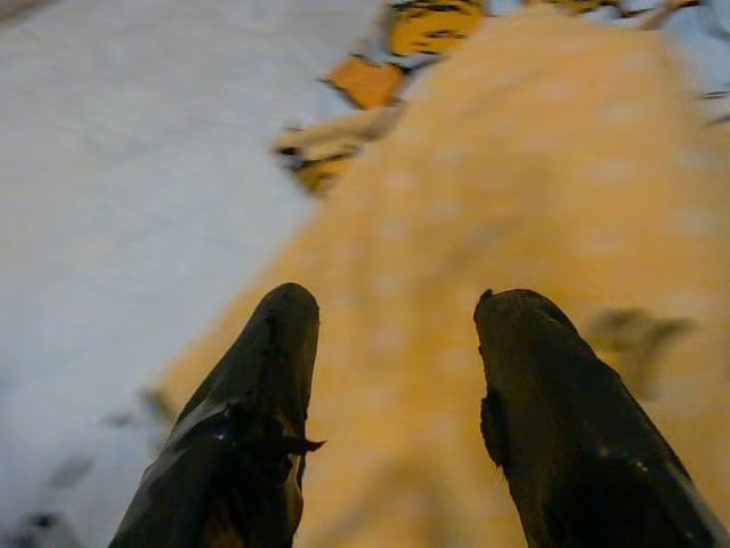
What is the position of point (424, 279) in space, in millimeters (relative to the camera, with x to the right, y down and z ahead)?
(27, 2, 198)

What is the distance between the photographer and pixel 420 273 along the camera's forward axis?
200 mm

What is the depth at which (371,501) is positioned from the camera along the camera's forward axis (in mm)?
172

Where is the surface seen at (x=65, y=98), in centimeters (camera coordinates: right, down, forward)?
(-33.9, -20.3, 53.3)

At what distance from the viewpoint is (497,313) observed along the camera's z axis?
0.307 ft

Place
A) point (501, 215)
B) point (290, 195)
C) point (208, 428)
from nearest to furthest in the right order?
point (208, 428)
point (501, 215)
point (290, 195)

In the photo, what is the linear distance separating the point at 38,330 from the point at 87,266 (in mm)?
52

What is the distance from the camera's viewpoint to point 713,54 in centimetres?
32.7

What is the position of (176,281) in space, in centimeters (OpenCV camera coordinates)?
(-11.8, 0.5, 29.8)

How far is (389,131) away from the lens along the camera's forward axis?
0.242m

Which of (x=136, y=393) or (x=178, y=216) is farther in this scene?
(x=178, y=216)

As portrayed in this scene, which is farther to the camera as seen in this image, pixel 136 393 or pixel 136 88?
pixel 136 88

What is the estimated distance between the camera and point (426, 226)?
207mm

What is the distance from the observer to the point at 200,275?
29.6 cm

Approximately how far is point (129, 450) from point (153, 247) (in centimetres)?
14.3

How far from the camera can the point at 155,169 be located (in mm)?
395

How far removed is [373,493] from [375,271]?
92 millimetres

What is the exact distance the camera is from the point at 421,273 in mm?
200

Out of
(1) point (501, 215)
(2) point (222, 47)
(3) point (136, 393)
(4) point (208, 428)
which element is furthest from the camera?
(2) point (222, 47)

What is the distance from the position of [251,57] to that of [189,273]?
13.07 inches

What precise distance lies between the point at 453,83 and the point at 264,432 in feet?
0.700

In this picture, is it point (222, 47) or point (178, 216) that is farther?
point (222, 47)

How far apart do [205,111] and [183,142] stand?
0.175ft
